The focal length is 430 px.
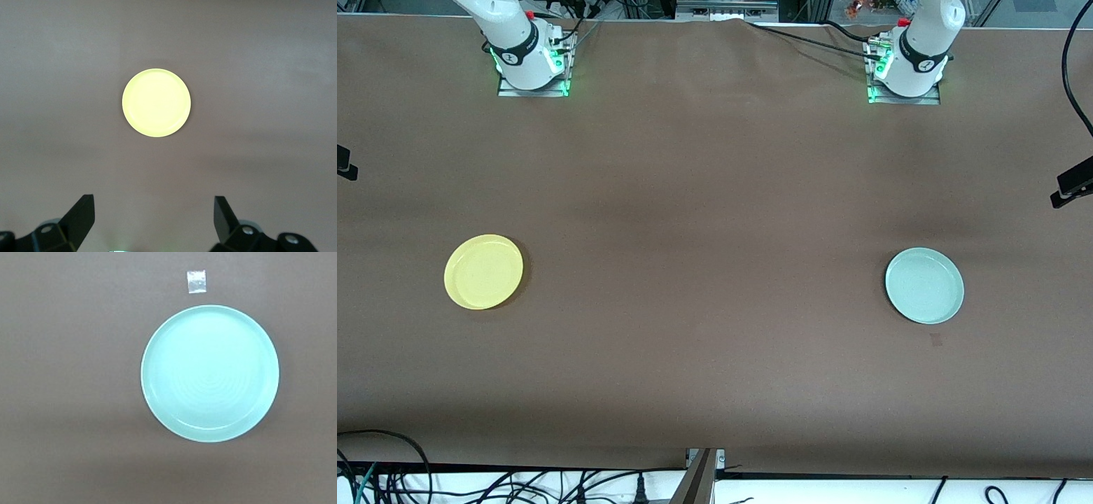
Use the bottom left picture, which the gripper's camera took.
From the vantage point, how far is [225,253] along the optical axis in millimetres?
569

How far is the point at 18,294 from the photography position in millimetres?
577

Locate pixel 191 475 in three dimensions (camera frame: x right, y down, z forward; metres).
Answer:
(0.033, 0.136, 0.606)

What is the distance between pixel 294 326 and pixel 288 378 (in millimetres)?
71

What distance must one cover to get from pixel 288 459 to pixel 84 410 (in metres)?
0.29

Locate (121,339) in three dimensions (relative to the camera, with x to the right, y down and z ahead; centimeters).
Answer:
(-6.2, -5.3, 58.4)

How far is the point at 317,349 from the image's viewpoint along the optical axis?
58.3 cm

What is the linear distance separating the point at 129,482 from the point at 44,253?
330mm

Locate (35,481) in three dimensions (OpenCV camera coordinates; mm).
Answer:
(-183, 142, 608)

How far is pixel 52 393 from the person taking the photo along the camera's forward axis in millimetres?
593

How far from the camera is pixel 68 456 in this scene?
60.3 centimetres

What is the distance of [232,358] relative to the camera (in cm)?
58.4

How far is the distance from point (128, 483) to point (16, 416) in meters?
0.18

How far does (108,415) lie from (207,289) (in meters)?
0.22

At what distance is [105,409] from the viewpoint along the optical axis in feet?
1.95

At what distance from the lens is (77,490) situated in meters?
0.61

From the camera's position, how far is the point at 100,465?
0.60 metres

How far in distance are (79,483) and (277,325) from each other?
0.35 m
